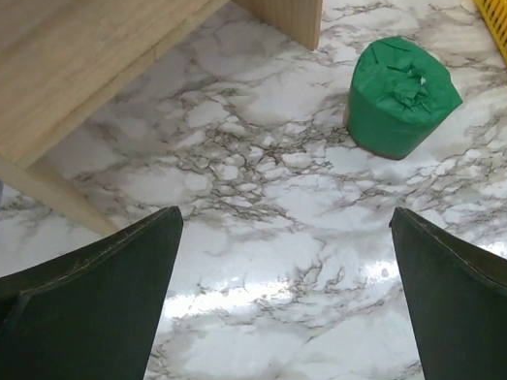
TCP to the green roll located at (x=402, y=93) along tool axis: 243 mm
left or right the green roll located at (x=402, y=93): Right
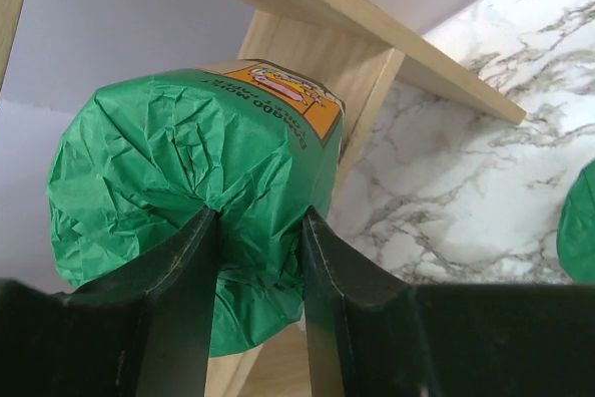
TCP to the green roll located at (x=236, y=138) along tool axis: 6 mm
